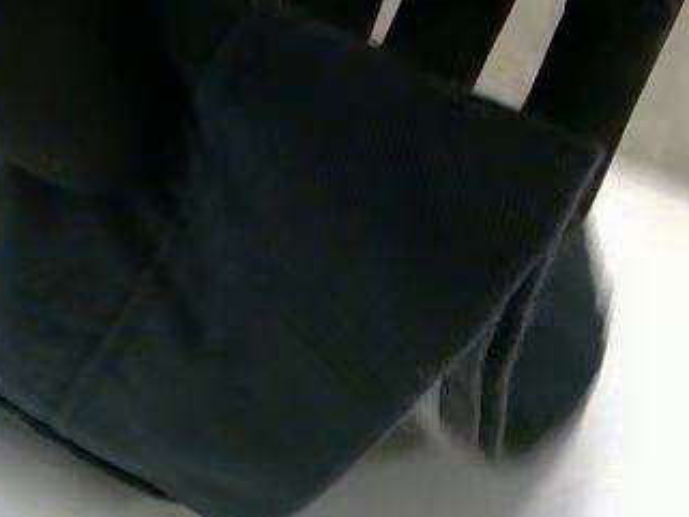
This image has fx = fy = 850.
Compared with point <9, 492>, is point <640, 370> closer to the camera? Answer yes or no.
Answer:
No.
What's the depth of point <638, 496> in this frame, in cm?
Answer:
26.1 cm.
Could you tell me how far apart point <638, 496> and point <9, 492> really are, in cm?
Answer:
17.9 cm.
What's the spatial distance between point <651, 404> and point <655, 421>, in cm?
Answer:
1.1 cm.
